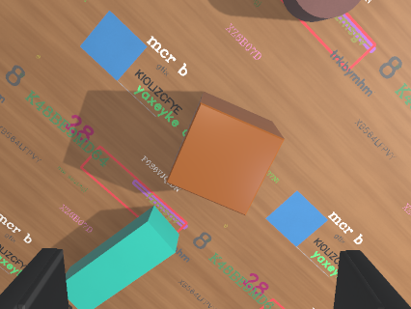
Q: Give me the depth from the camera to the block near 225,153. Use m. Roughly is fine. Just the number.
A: 0.20
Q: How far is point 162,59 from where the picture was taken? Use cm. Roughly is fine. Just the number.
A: 24
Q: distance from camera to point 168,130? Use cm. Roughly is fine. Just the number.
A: 25
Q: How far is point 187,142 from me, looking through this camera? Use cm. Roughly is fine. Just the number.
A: 20
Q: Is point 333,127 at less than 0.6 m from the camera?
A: Yes.
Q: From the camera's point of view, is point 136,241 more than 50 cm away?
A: No.
